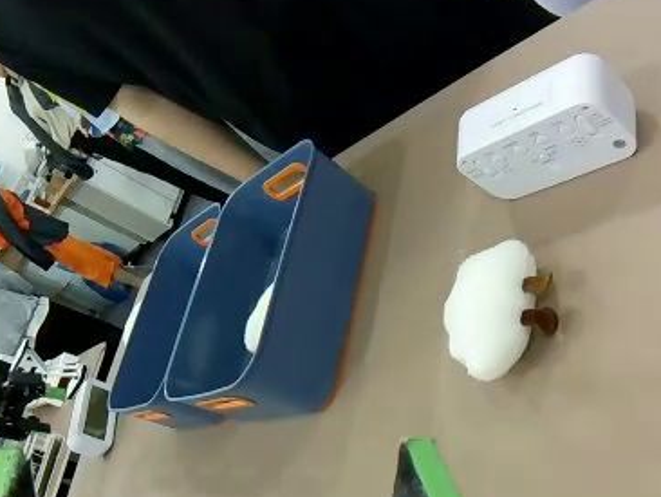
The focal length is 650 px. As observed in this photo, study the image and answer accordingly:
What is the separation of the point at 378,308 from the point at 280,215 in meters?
0.240

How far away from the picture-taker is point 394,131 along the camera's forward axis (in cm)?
73.1

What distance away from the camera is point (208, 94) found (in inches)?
31.63

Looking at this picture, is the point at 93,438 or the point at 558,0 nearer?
the point at 93,438

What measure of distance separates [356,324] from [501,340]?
224 mm

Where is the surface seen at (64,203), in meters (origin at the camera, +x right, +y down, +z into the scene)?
(-1.737, -0.308, 4.055)

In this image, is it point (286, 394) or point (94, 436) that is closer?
point (286, 394)

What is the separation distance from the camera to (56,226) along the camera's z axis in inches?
148.44

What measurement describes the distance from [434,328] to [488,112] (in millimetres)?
178

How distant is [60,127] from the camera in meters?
2.556

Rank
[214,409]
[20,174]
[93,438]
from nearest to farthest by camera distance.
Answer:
[214,409]
[93,438]
[20,174]

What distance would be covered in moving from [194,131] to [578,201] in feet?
1.907

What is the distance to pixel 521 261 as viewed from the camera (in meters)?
0.440

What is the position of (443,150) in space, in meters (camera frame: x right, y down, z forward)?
(0.111, -0.095, 0.633)

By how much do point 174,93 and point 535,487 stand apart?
63.5 cm

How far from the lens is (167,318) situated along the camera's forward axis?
3.020 ft

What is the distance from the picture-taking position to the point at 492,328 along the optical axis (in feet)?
1.399

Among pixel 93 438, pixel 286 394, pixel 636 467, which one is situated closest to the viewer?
pixel 636 467

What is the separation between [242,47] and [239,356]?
1.192 feet

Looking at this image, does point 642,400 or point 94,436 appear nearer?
point 642,400

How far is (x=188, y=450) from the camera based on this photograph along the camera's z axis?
79.7 centimetres

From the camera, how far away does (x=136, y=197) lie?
4.193m

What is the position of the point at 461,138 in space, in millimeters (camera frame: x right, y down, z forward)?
(101, -84, 492)
